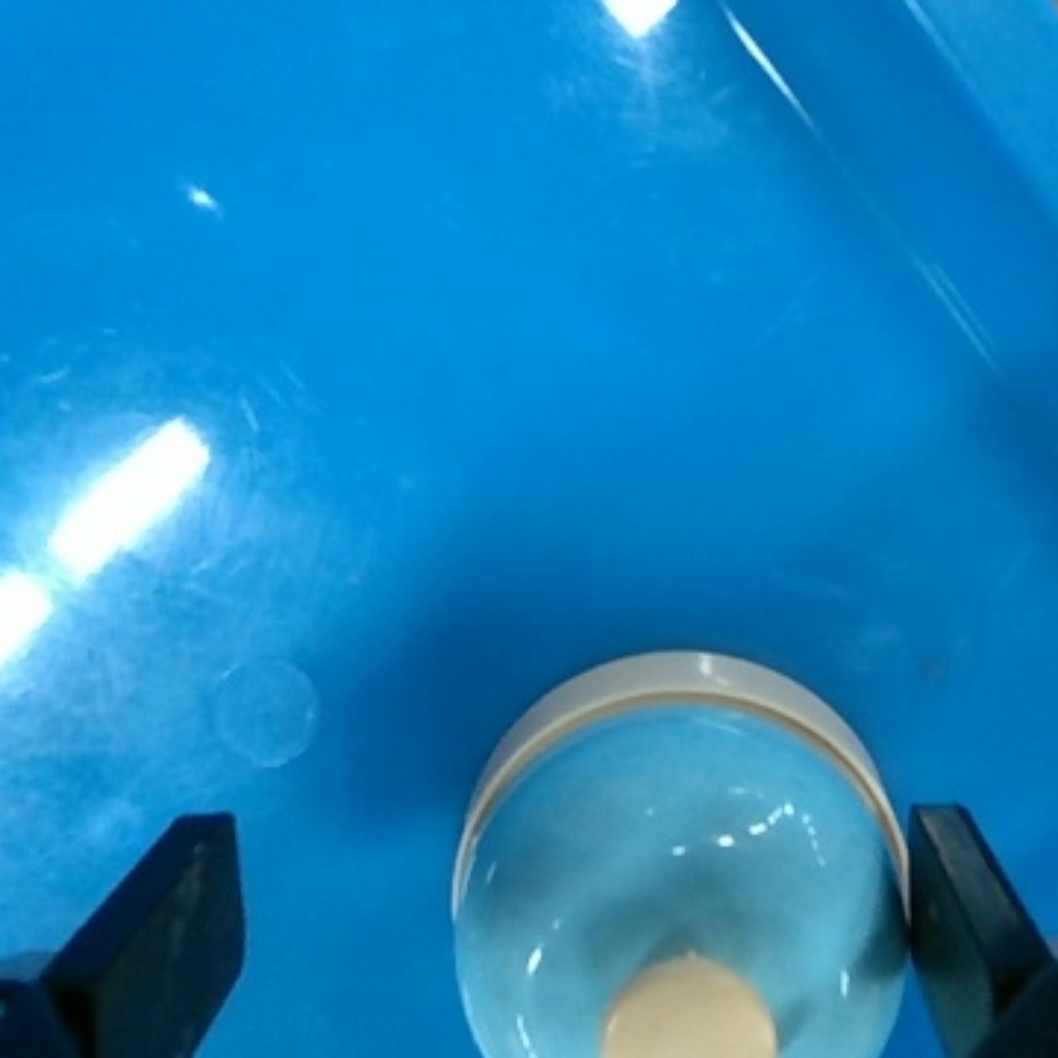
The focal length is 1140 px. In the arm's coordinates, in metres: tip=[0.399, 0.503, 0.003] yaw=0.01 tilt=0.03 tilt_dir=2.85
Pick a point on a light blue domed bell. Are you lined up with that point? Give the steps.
Light blue domed bell: at (686, 897)
Spot straight below the gripper: (572, 829)
Error right in the picture: about 0.016 m
Error up in the picture: about 0.005 m (measured in the arm's xy plane; from this camera angle, the point appears below the landing spot)
Picture right, in the arm's axes = (cos(yaw), sin(yaw)) = (cos(0.01), sin(0.01)) = (1.000, 0.010)
Picture up, in the arm's axes = (-sin(yaw), cos(yaw)) = (-0.010, 1.000)
Move = error right * picture right + error up * picture up = 0.016 * (1.000, 0.010) + 0.005 * (-0.010, 1.000) = (0.016, 0.005) m
New position = tip + move = (0.399, 0.503) + (0.016, 0.005) = (0.415, 0.508) m
Distance to move = sqrt(0.016^2 + 0.005^2) = 0.017 m
Lined up (within 0.02 m)? 0.017 < 0.02, so yes
